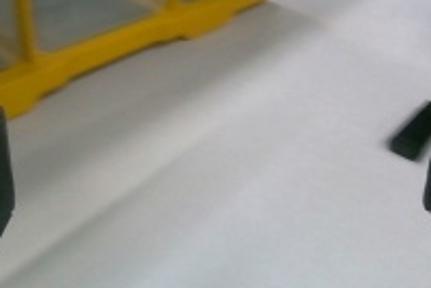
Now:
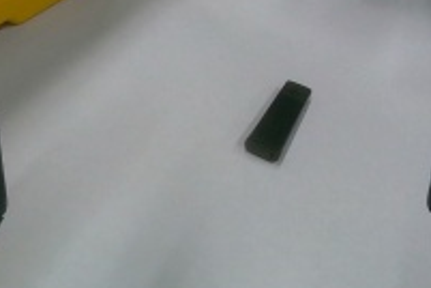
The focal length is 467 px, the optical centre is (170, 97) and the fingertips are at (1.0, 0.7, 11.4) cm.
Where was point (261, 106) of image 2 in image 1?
[403, 118]
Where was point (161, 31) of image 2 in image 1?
[308, 54]
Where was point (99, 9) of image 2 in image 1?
[253, 35]
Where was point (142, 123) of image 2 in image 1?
[294, 119]
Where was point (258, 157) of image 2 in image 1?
[399, 155]
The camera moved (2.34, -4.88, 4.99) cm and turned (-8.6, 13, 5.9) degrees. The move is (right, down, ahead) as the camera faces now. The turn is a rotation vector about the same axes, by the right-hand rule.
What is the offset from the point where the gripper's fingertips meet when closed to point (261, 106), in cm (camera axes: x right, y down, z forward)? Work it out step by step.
Same point in image 1: (403, 118)
Lens distortion: small
Corrected for the turn = (403, 118) rotated by (8.6, -13, -5.9) degrees = (281, 31)
Parallax in y = 31 - 106 = -75 px
Pixels from centre = 31 - 97 = -66 px
Depth = (focal length × move down - pixels from centre × move ahead) / parallax = (467 × (-4.88) - (-66) × 4.99) / (-75) = (-2278.96 - (-329.34)) / (-75) = -1949.62 / (-75) = 26.0 cm
Right of the camera = (x - centre x) × depth / focal length = (261 - 170) × 26.0 / 467 = 5.1 cm
Down from the camera = (y - centre y) × depth / focal length = (106 - 97) × 26.0 / 467 = 0.5 cm
Offset = (right, down, depth) - fingertips = (5.1, 0.5, 26.0) - (1.0, 0.7, 11.4) = (4.1, -0.2, 14.6) cm
Would the fingertips close on that exact spot? no
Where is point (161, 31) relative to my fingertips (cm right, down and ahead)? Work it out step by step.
Same point in image 1: (308, 54)
Lens distortion: small
Corrected for the turn = (308, 54) rotated by (8.6, -13, -5.9) degrees = (192, -24)
Parallax in y = -24 - 31 = -55 px
Pixels from centre = -24 - 97 = -121 px
Depth = (focal length × move down - pixels from centre × move ahead) / parallax = (467 × (-4.88) - (-121) × 4.99) / (-55) = (-2278.96 - (-603.79)) / (-55) = -1675.17 / (-55) = 30.5 cm
Right of the camera = (x - centre x) × depth / focal length = (161 - 170) × 30.5 / 467 = -0.6 cm
Down from the camera = (y - centre y) × depth / focal length = (31 - 97) × 30.5 / 467 = -4.3 cm
Offset = (right, down, depth) - fingertips = (-0.6, -4.3, 30.5) - (1.0, 0.7, 11.4) = (-1.6, -5.0, 19.1) cm
Would the fingertips close on that exact spot? no
